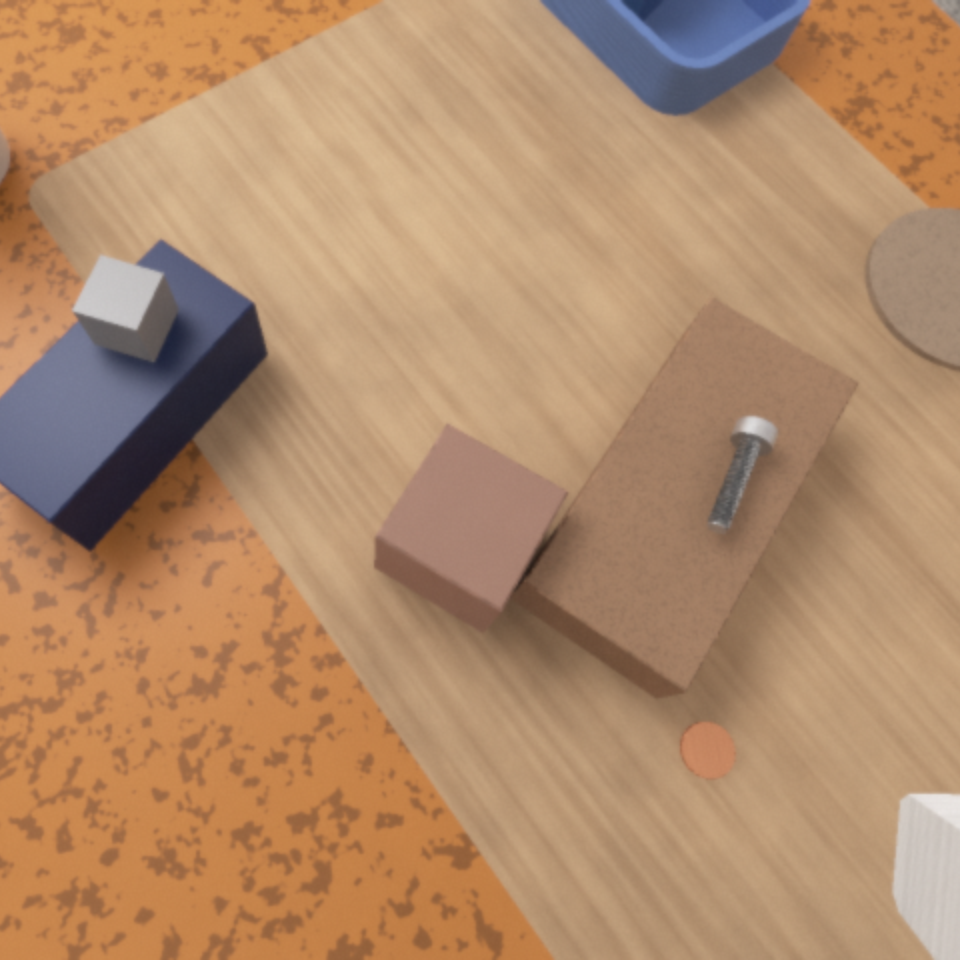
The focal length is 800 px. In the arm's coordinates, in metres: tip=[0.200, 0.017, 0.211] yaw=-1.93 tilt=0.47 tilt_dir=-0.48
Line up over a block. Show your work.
Block: at (467, 529)
Going straight down, the gripper lands at: (389, 784)
Gap right in the image: about 0.024 m
Gap up in the image: about 0.083 m
Image right, in the arm's axes = (cos(yaw), sin(yaw)) = (cos(-1.93), sin(-1.93)) = (-0.352, -0.936)
Image up, in the arm's axes = (-sin(yaw), cos(yaw)) = (0.936, -0.352)
Move = gap right * image right + gap up * image up = 0.024 * (-0.352, -0.936) + 0.083 * (0.936, -0.352) = (0.069, -0.052) m
Target = tip + move = (0.200, 0.017) + (0.069, -0.052) = (0.269, -0.035) m
Distance to move = sqrt(0.069^2 + (-0.052)^2) = 0.086 m
Lined up already (within 0.02 m)? 0.086 >= 0.02, so no
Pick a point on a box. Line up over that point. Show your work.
Box: at (663, 493)
Going straight down, the gripper lands at: (389, 784)
Gap right in the image: about 0.100 m
Gap up in the image: about 0.103 m
Image right, in the arm's axes = (cos(yaw), sin(yaw)) = (cos(-1.93), sin(-1.93)) = (-0.352, -0.936)
Image up, in the arm's axes = (-sin(yaw), cos(yaw)) = (0.936, -0.352)
Move = gap right * image right + gap up * image up = 0.100 * (-0.352, -0.936) + 0.103 * (0.936, -0.352) = (0.061, -0.130) m
Target = tip + move = (0.200, 0.017) + (0.061, -0.130) = (0.261, -0.113) m
Distance to move = sqrt(0.061^2 + (-0.130)^2) = 0.144 m
Lined up already (within 0.02 m)? 0.144 >= 0.02, so no
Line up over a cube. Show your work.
Cube: at (127, 309)
Going straight down, the gripper lands at: (389, 784)
Gap right in the image: about -0.093 m
Gap up in the image: about 0.155 m
Image right, in the arm's axes = (cos(yaw), sin(yaw)) = (cos(-1.93), sin(-1.93)) = (-0.352, -0.936)
Image up, in the arm's axes = (-sin(yaw), cos(yaw)) = (0.936, -0.352)
Move = gap right * image right + gap up * image up = -0.093 * (-0.352, -0.936) + 0.155 * (0.936, -0.352) = (0.178, 0.032) m
Target = tip + move = (0.200, 0.017) + (0.178, 0.032) = (0.378, 0.049) m
Distance to move = sqrt(0.178^2 + 0.032^2) = 0.181 m
Lined up already (within 0.02 m)? 0.181 >= 0.02, so no
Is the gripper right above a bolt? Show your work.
Bolt: at (741, 469)
Going straight down, the gripper lands at: (389, 784)
Gap right in the image: about 0.126 m
Gap up in the image: about 0.109 m
Image right, in the arm's axes = (cos(yaw), sin(yaw)) = (cos(-1.93), sin(-1.93)) = (-0.352, -0.936)
Image up, in the arm's axes = (-sin(yaw), cos(yaw)) = (0.936, -0.352)
Move = gap right * image right + gap up * image up = 0.126 * (-0.352, -0.936) + 0.109 * (0.936, -0.352) = (0.058, -0.156) m
Target = tip + move = (0.200, 0.017) + (0.058, -0.156) = (0.258, -0.139) m
Distance to move = sqrt(0.058^2 + (-0.156)^2) = 0.166 m
Lined up (within 0.02 m)? 0.166 >= 0.02, so no
